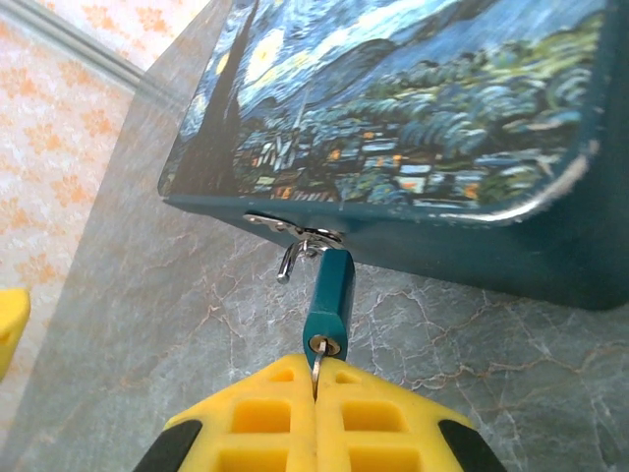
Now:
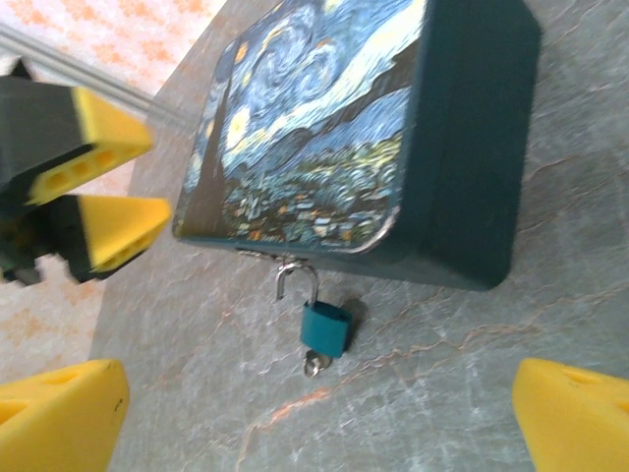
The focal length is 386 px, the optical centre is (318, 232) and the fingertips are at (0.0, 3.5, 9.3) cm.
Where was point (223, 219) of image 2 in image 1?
[233, 172]
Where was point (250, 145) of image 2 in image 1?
[282, 73]
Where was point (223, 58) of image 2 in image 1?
out of view
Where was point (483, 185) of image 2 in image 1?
out of view
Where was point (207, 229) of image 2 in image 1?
[208, 186]
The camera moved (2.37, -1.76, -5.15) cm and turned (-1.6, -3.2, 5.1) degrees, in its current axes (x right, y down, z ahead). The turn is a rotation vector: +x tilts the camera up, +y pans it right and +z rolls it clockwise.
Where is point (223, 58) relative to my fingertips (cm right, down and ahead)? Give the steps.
Match in image 1: out of view, so can't triangulate
Depth ≈ 24.0 cm
Right of the camera = (x − centre x) × depth ÷ focal length = (223 − 318) × 24.0 ÷ 386 = -5.9 cm
Down from the camera = (y − centre y) × depth ÷ focal length = (58 − 232) × 24.0 ÷ 386 = -10.8 cm
Offset = (right, down, depth) − fingertips = (-5.9, -10.8, 24.0) − (0.0, 3.5, 9.3) = (-5.9, -14.3, 14.7) cm
Between the fingers? no
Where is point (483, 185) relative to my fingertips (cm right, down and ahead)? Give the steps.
Match in image 1: out of view, so can't triangulate
Depth ≈ 13.2 cm
Right of the camera = (x − centre x) × depth ÷ focal length = (483 − 318) × 13.2 ÷ 386 = 5.6 cm
Down from the camera = (y − centre y) × depth ÷ focal length = (185 − 232) × 13.2 ÷ 386 = -1.6 cm
Offset = (right, down, depth) − fingertips = (5.6, -1.6, 13.2) − (0.0, 3.5, 9.3) = (5.6, -5.1, 3.9) cm
Between the fingers? no
